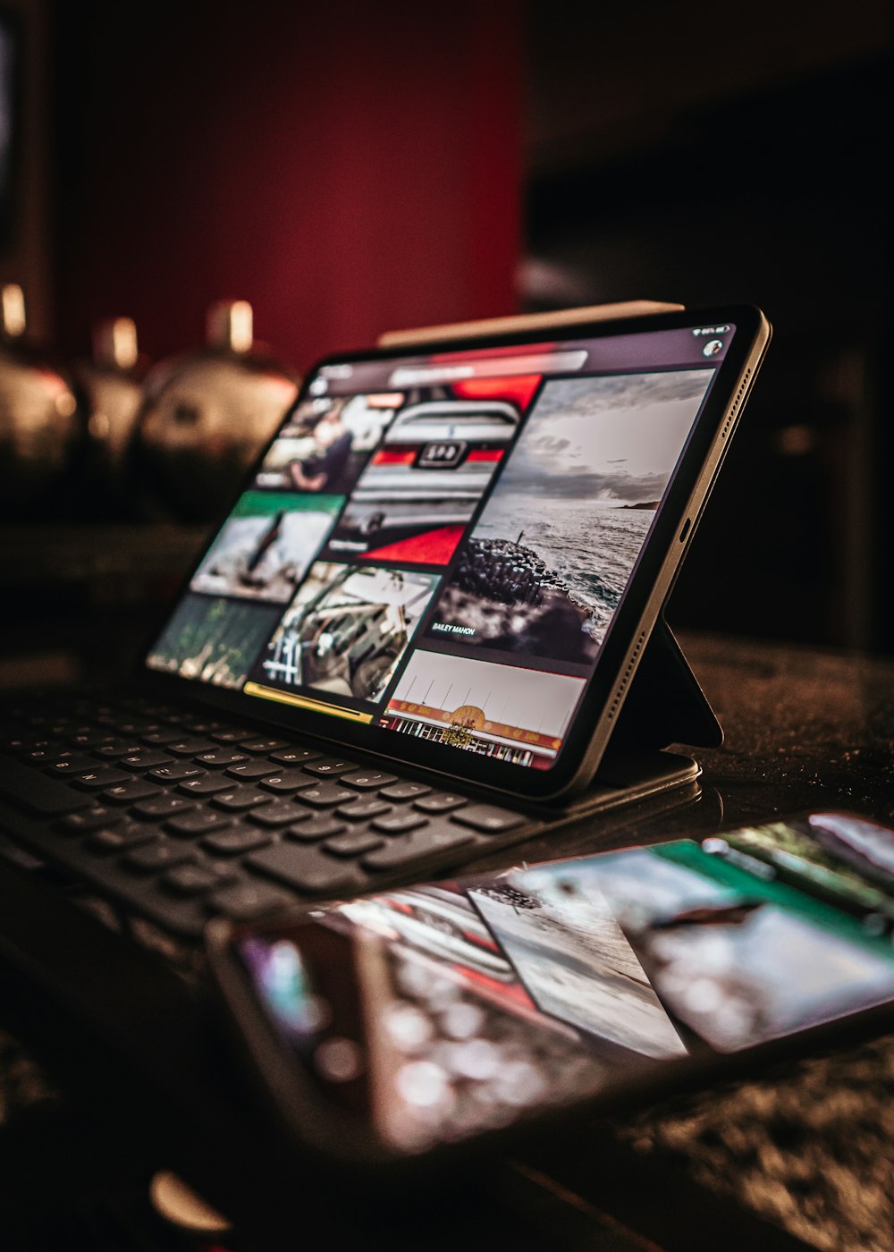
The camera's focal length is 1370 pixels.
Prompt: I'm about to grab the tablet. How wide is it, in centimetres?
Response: approximately 25.6 cm

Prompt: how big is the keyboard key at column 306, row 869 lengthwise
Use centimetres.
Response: approximately 3.4 cm

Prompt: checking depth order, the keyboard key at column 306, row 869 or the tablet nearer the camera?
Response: the keyboard key

